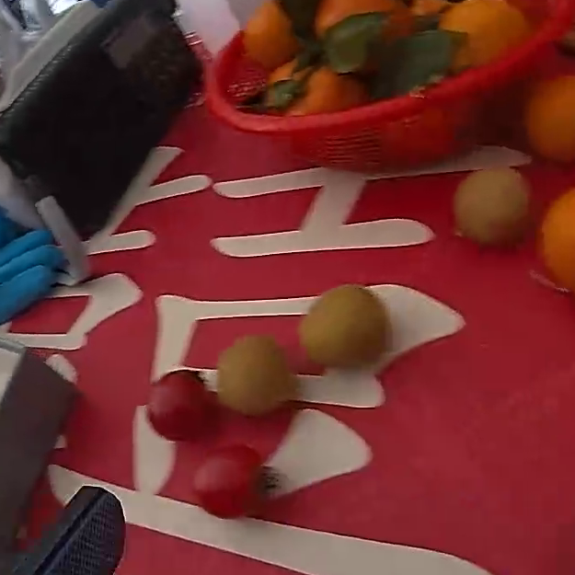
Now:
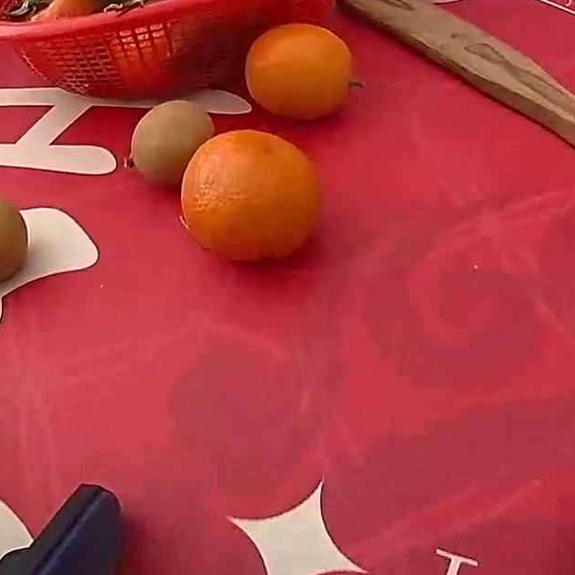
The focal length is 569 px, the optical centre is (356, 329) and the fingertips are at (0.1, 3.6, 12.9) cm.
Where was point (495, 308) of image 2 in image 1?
out of view
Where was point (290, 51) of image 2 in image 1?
[571, 105]
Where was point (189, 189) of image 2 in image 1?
[558, 245]
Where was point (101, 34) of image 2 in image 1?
[407, 115]
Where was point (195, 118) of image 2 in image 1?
[510, 179]
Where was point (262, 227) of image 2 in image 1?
out of view
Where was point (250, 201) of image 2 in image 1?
out of view
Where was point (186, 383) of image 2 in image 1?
out of view
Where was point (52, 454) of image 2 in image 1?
[496, 502]
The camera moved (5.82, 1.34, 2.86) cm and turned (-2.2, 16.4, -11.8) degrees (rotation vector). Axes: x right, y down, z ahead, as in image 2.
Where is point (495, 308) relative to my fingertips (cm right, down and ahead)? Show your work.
Match in image 1: out of view, so can't triangulate
Depth ≈ 14.4 cm
Right of the camera = (x - centre x) * depth / focal length = (495 - 356) * 14.4 / 569 = 3.5 cm
Down from the camera = (y - centre y) * depth / focal length = (308 - 329) * 14.4 / 569 = -0.5 cm
From the fingertips = (right, down, depth) - fingertips = (3.5, -0.5, 14.4) - (0.1, 3.6, 12.9) = (3.4, -4.1, 1.5) cm
If I closed now, would that point be between the fingertips? no
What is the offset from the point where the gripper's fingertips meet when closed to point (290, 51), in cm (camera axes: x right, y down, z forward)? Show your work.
Match in image 1: (571, 105)
Lens distortion: too large to triangulate
Depth ≈ 16.2 cm
Right of the camera ≈ -2.1 cm
Down from the camera ≈ -8.7 cm
From the fingertips = (right, down, depth) - fingertips = (-2.1, -8.7, 16.2) - (0.1, 3.6, 12.9) = (-2.2, -12.3, 3.3) cm
If I closed now, would that point be between the fingertips? no
